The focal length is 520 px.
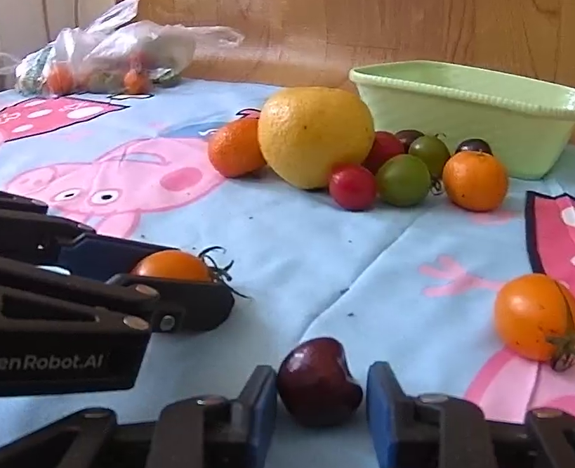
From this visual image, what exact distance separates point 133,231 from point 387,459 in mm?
206

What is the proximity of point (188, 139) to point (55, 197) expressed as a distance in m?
0.122

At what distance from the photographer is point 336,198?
0.275 m

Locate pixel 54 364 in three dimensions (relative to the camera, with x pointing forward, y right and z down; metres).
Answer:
(0.108, -0.053, 0.029)

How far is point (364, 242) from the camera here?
24.7 cm

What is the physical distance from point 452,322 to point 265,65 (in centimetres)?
50.6

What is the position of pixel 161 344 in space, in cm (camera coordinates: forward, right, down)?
(18.8, -4.7, 4.1)

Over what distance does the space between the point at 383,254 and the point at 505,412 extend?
104 millimetres

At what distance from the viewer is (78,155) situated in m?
0.384

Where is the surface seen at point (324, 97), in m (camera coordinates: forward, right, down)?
(0.277, 0.019, -0.074)

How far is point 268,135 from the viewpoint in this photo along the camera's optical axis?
286mm

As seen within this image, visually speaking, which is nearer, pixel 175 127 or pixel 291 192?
pixel 291 192

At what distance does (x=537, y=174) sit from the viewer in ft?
1.054

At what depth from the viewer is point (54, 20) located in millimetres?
830

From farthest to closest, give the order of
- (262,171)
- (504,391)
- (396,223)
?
(262,171) > (396,223) > (504,391)

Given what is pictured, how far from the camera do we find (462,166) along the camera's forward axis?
273mm

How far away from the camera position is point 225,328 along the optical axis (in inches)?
7.67

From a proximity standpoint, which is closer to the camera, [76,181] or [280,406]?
[280,406]

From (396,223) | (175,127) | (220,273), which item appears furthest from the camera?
(175,127)

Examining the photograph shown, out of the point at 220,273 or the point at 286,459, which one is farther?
the point at 220,273

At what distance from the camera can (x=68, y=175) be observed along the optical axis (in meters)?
0.351

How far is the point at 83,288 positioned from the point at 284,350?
7.7 cm

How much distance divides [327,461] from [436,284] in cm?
10.1
